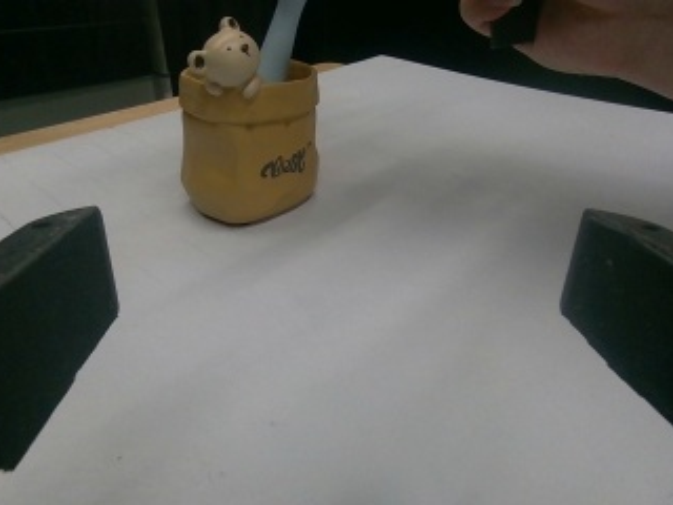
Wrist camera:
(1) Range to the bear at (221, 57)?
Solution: ~8.2 inches
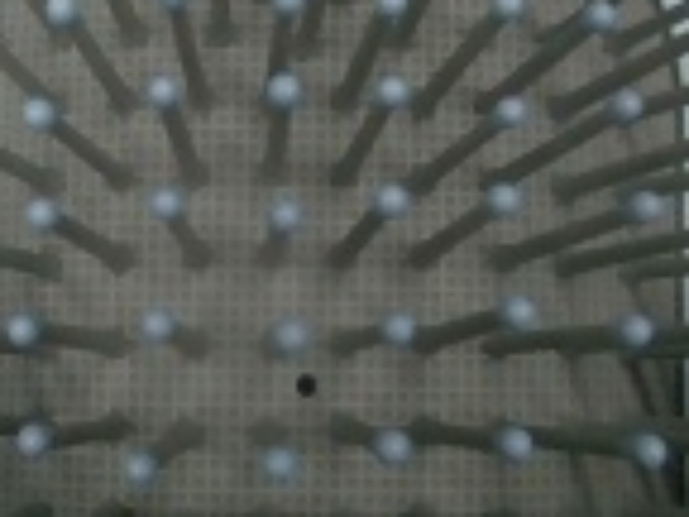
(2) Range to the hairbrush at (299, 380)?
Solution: ~2.9 inches
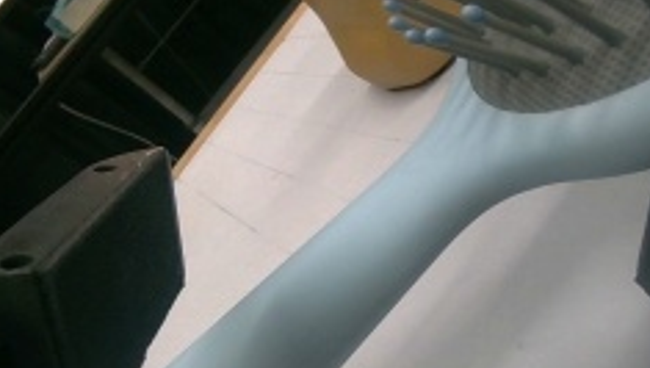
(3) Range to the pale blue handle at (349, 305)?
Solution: ~4.0 inches
